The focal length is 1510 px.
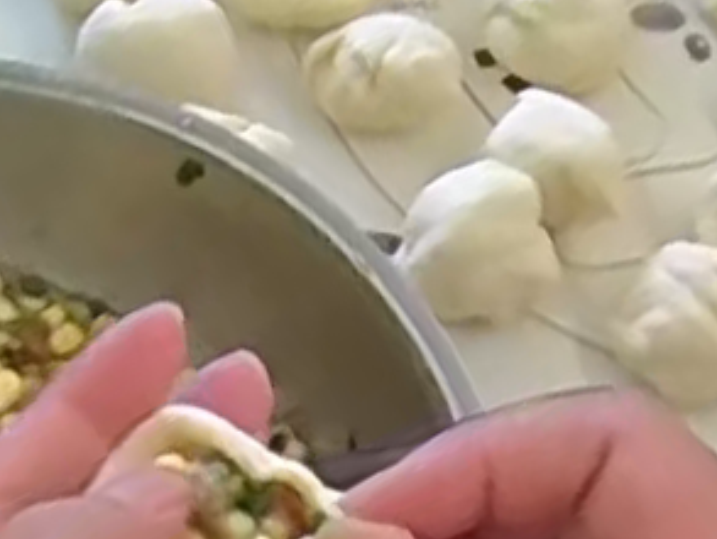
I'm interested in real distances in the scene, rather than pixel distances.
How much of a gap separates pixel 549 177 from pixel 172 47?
0.122 meters

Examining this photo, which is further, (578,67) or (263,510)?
(578,67)

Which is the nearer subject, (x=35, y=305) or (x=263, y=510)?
(x=263, y=510)

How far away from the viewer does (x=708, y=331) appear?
442 millimetres

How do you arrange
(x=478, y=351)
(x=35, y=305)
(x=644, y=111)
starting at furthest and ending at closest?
(x=644, y=111)
(x=478, y=351)
(x=35, y=305)

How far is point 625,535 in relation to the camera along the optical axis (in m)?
0.224

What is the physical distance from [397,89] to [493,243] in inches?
2.53

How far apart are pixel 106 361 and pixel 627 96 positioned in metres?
0.315

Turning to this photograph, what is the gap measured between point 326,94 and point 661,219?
114 millimetres

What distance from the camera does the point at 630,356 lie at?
452mm

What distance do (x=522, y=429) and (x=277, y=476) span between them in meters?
0.038

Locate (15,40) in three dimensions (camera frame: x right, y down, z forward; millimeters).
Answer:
(-115, -77, 500)

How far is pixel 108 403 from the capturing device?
0.802ft

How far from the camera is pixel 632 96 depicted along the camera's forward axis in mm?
524

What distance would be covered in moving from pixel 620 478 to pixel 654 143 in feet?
1.011

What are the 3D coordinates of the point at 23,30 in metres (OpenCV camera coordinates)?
(-0.113, -0.081, 0.503)

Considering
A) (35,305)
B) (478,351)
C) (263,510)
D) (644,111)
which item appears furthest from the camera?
(644,111)

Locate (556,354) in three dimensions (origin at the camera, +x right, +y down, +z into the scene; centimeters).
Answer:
(5.9, 2.5, 46.2)

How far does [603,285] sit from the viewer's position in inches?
18.32

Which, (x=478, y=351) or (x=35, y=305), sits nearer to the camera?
(x=35, y=305)

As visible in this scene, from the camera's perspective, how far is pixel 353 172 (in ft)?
1.567

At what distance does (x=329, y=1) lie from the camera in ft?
1.673

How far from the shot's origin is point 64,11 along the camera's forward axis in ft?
1.609
